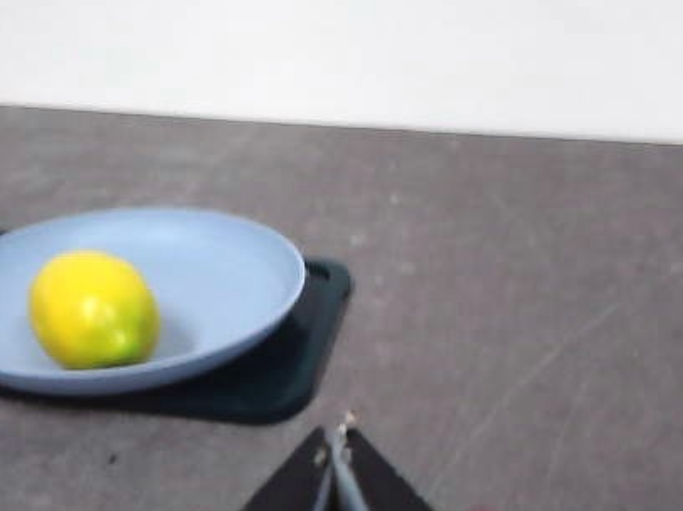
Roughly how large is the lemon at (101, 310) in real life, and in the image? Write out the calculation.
Real size ≈ 5.8 cm
Endpoints: (29, 310), (157, 310)
Apparent size = 157 − 29 = 128 px
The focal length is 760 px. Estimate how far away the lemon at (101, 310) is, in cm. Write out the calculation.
Depth = focal length × real size / apparent size = 760 × 5.8 / 128 = 34.4 cm
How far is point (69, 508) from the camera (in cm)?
30.7
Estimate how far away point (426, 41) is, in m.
0.737
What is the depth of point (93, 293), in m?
0.351
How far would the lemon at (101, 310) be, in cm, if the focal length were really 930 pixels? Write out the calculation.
Depth = focal length × real size / apparent size = 930 × 5.8 / 128 = 42.1 cm
